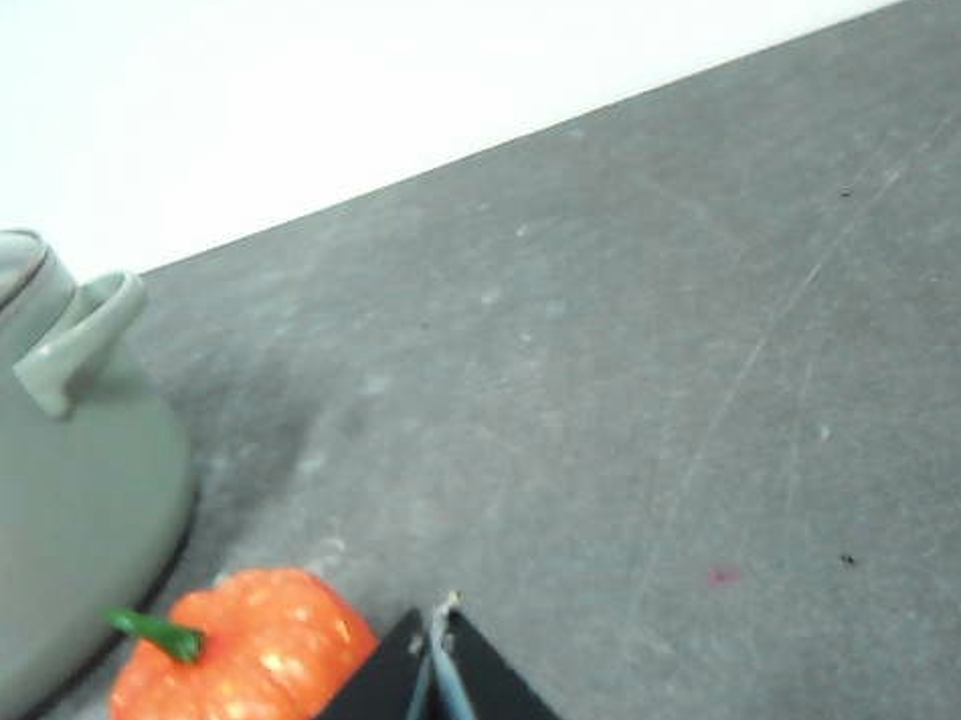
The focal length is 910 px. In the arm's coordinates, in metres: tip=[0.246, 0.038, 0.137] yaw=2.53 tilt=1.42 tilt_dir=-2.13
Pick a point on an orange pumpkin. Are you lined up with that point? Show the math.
Orange pumpkin: at (276, 642)
Going straight down, the gripper lands: below the picture
Error right in the picture: about -0.073 m
Error up in the picture: about 0.101 m
Picture right, in the arm's axes = (cos(yaw), sin(yaw)) = (cos(2.53), sin(2.53)) = (-0.819, 0.574)
Picture up, in the arm's axes = (-sin(yaw), cos(yaw)) = (-0.574, -0.819)
Move = error right * picture right + error up * picture up = -0.073 * (-0.819, 0.574) + 0.101 * (-0.574, -0.819) = (0.002, -0.125) m
New position = tip + move = (0.246, 0.038) + (0.002, -0.125) = (0.248, -0.087) m
Distance to move = sqrt(0.002^2 + (-0.125)^2) = 0.125 m
Lined up (within 0.02 m)? 0.125 >= 0.02, so no
